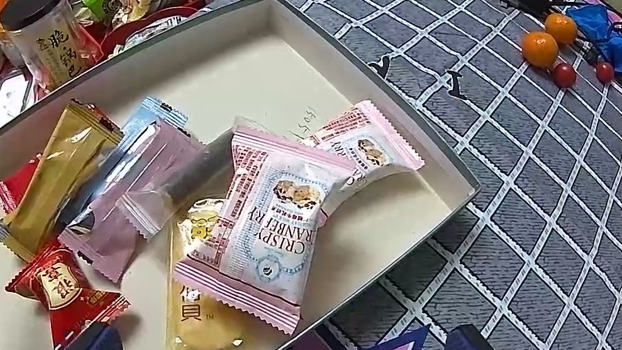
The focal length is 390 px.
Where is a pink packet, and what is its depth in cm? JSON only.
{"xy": [253, 259], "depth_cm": 15.1}
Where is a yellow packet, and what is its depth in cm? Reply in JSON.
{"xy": [82, 136], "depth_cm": 19.2}
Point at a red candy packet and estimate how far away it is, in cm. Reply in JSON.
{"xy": [51, 279], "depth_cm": 16.3}
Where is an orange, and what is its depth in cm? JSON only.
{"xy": [540, 49], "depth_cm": 25.9}
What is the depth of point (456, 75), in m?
0.267
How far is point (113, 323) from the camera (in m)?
0.184
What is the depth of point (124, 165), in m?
0.195
